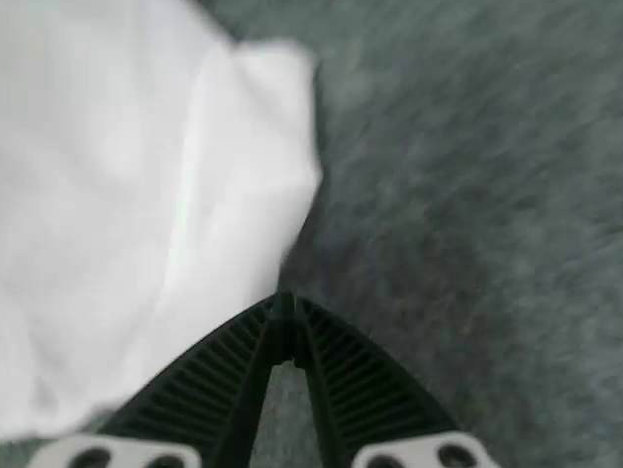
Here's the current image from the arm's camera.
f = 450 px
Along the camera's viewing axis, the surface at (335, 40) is 7.1 inches out.
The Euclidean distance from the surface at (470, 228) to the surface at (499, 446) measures 2.9 inches.
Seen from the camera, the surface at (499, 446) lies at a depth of 5.9 inches.
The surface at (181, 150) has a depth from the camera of 6.6 inches.
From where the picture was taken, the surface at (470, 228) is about 6.4 inches away.
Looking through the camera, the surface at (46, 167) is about 6.7 inches away.
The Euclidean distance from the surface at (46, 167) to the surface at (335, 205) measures 4.3 inches.
